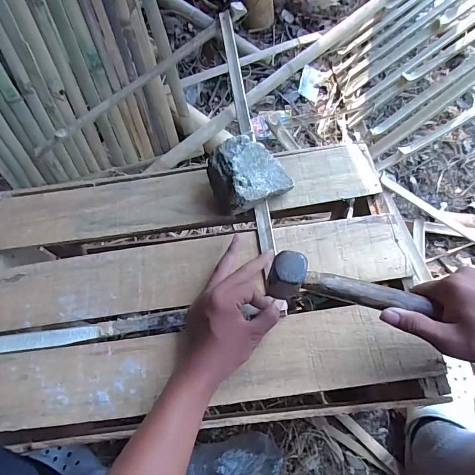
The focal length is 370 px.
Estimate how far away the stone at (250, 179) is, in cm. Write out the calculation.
Edges: (213, 196), (281, 164)
Real span: about 10.5 cm
Apparent span = sqrt((281 - 213)^2 + (196 - 164)^2) = 75 px
Depth = focal length * real span / apparent span = 370 * 10.5 / 75 = 51.8 cm
